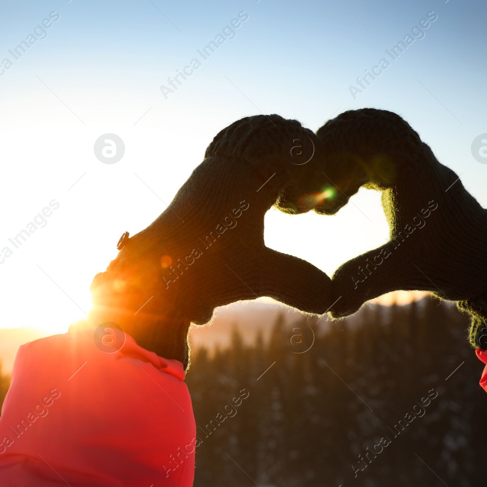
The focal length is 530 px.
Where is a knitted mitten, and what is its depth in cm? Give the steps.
Pixel: (212, 241)
Endpoints: (131, 334), (309, 130)
Apparent size = √((309 − 131)² + (334 − 130)²) = 271 px
Real size ≈ 19.0 cm
Depth = focal length × real size / apparent size = 530 × 19.0 / 271 = 37.2 cm
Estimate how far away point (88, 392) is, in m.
0.323
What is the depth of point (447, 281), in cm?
37.9
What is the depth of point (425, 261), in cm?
38.0
